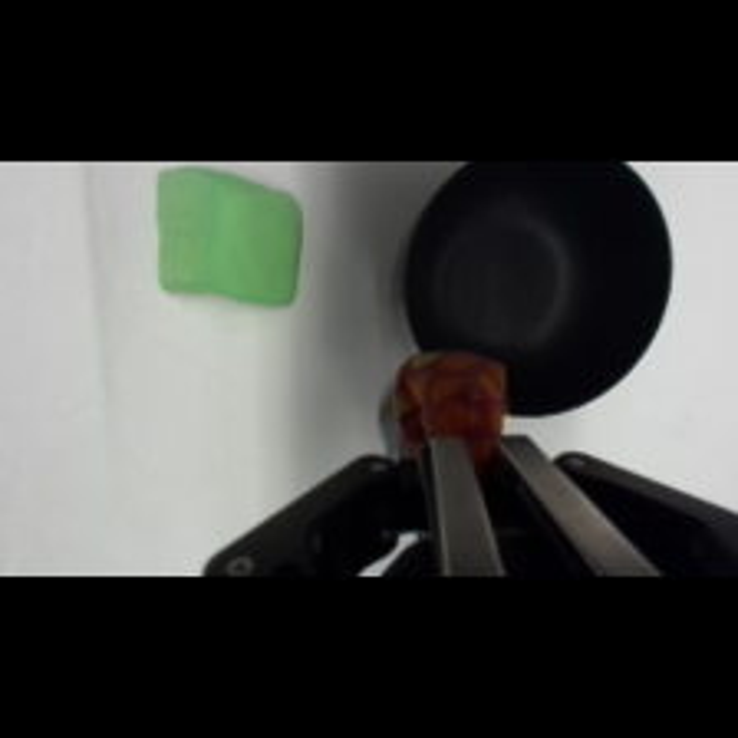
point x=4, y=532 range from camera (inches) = 12.9
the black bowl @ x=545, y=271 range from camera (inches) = 12.2
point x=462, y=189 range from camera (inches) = 10.5
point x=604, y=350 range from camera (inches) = 11.2
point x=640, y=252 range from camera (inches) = 10.3
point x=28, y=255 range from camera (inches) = 11.3
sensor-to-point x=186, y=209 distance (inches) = 10.1
